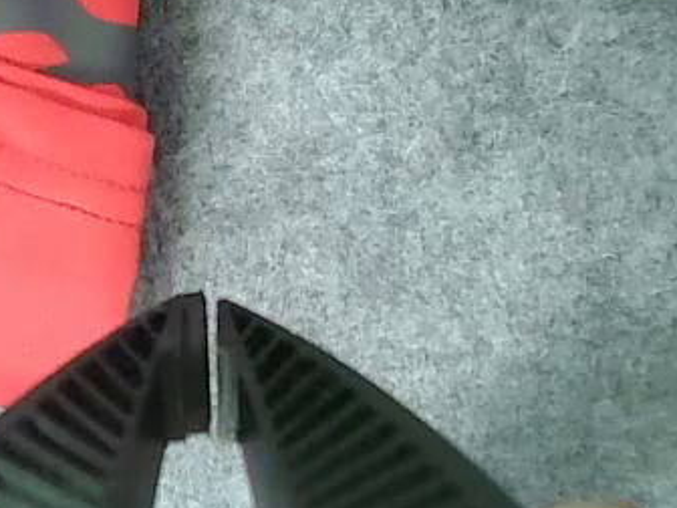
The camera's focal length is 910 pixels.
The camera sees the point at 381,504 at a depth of 9.3 centimetres.
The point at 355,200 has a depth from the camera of 22.7 centimetres.
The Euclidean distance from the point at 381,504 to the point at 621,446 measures 17.5 centimetres.
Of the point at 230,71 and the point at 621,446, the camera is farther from the point at 621,446.
